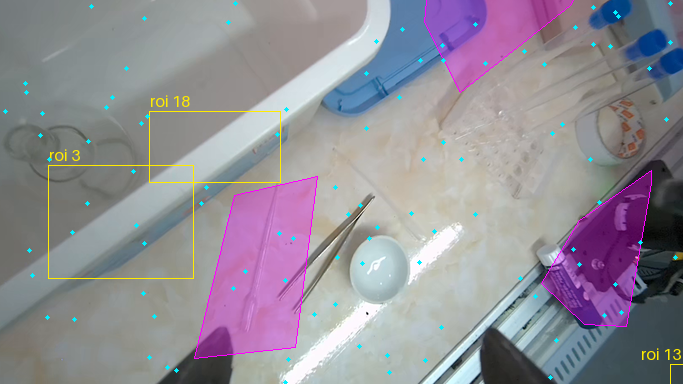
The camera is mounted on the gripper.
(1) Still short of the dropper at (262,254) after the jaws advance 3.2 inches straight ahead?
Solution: yes
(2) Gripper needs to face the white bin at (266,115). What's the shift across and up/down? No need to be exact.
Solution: 2 inches left and 2 inches up
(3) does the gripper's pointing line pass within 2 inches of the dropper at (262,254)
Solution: no
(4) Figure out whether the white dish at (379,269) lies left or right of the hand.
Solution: right
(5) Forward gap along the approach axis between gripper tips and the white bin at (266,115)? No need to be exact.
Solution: 3 inches
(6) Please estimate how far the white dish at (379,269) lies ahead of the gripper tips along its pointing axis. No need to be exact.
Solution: 7 inches
